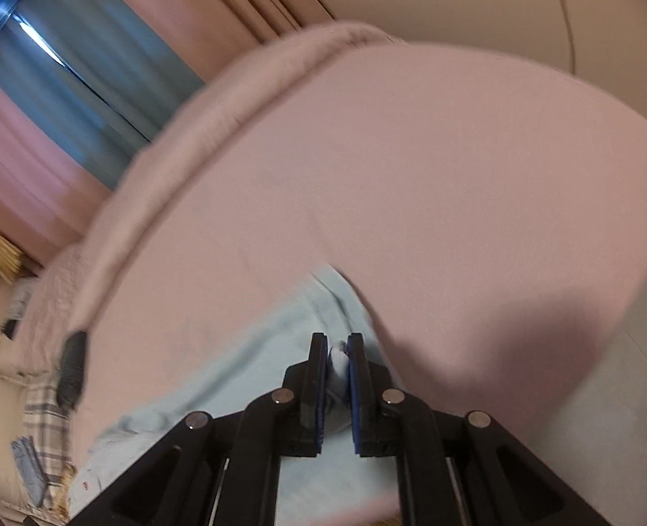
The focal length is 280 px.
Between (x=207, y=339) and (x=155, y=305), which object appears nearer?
(x=207, y=339)

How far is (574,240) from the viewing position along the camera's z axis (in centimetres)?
11.5

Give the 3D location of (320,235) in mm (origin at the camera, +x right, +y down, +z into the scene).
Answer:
(-2, -23, 232)

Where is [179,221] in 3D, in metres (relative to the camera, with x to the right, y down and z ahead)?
(-0.271, -0.079, 0.471)

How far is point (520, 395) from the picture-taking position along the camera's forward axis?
10.1cm

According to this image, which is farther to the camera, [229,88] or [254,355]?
[229,88]

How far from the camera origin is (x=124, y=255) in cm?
60.2

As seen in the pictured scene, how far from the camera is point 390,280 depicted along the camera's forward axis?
175 millimetres

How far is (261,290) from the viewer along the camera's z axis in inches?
9.61

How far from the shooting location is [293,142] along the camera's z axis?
352 mm

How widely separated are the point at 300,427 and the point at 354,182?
21.1cm

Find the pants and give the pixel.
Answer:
[265,364]

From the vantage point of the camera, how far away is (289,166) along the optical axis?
325 mm

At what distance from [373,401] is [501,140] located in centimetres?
21.2

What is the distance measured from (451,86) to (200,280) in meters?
0.371

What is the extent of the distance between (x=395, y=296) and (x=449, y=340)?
0.045 metres

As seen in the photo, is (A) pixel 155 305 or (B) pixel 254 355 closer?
(B) pixel 254 355

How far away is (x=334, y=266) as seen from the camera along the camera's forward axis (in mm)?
207
